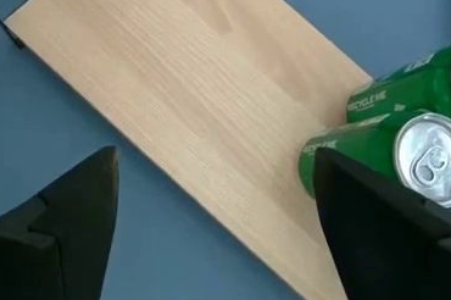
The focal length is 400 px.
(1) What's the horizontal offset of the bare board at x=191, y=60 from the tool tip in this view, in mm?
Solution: 4mm to the left.
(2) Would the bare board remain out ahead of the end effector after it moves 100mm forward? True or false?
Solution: True.
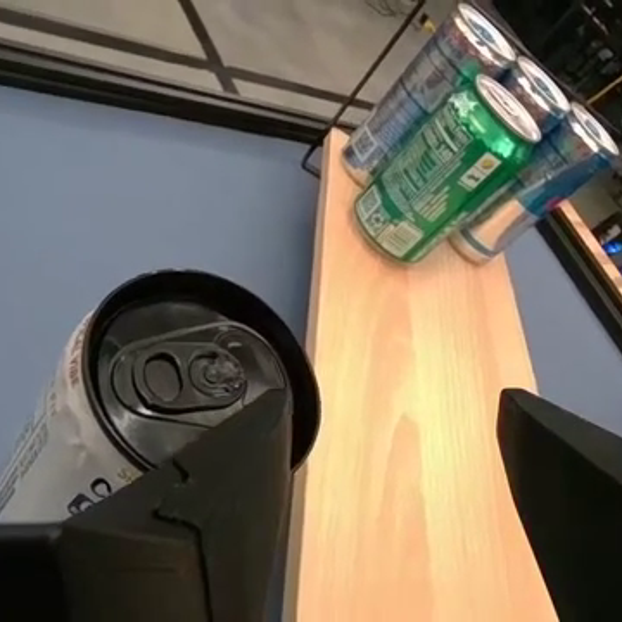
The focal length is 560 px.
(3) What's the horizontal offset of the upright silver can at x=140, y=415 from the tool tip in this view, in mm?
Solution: 49mm to the left.
